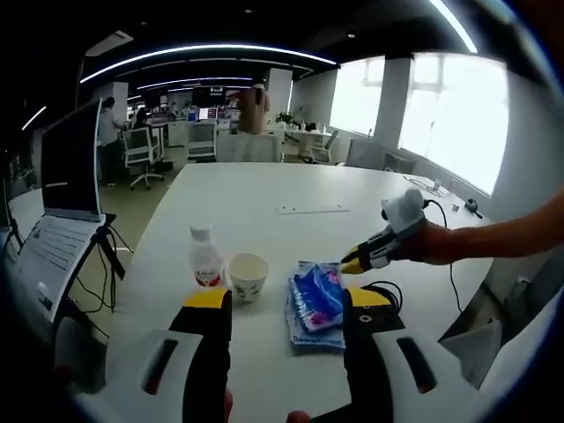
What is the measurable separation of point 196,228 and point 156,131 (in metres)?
3.840

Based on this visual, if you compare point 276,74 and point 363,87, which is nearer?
point 363,87

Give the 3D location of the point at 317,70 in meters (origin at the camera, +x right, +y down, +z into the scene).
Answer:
(0.981, -4.525, 4.744)

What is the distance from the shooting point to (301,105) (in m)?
5.997

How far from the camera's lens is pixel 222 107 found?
3099 millimetres

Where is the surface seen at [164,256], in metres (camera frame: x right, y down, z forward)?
(-0.311, 0.117, 0.386)

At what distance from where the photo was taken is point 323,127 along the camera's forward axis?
12.781 feet

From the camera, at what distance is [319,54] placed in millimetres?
3524

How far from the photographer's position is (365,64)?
2.965 meters

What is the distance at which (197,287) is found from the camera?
33.6 cm

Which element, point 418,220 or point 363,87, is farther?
point 363,87

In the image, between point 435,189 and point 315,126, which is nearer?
point 435,189

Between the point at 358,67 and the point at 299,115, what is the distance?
3.304m

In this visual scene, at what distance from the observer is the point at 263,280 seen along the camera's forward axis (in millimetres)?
310

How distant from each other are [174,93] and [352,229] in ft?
24.575

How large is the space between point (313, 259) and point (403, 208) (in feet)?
0.887

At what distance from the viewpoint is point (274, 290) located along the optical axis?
366mm

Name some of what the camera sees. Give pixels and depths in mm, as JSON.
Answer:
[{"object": "blue packet", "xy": [315, 300], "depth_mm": 318}, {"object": "paper cup", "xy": [248, 276], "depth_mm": 302}, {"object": "flat white strip", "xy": [311, 209], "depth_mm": 695}, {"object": "small plastic bottle", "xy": [205, 257], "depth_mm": 253}]
